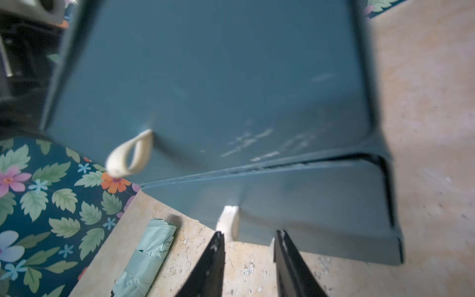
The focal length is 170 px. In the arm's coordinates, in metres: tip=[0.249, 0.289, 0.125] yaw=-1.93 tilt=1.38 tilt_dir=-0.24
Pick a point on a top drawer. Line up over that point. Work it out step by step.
Top drawer: pixel (240, 77)
Spot straight below the gripper: (312, 289)
Error right in the image ~ 0.045 m (measured parallel to the ground, though from here the point appears left of the landing spot)
Error up in the image ~ 0.006 m
Image right, in the arm's axes = (cos(yaw), sin(yaw)) = (cos(-1.93), sin(-1.93)) = (-0.352, -0.936)
Image up, in the arm's axes = (-sin(yaw), cos(yaw)) = (0.936, -0.352)
Move = error right * image right + error up * image up = 0.045 * (-0.352, -0.936) + 0.006 * (0.936, -0.352) = (-0.010, -0.044) m
Target = tip + move = (0.249, 0.289) + (-0.010, -0.044) = (0.239, 0.245) m
Distance to move = sqrt((-0.010)**2 + (-0.044)**2) = 0.045 m
Already lined up (within 0.02 m)? 0.045 >= 0.02, so no
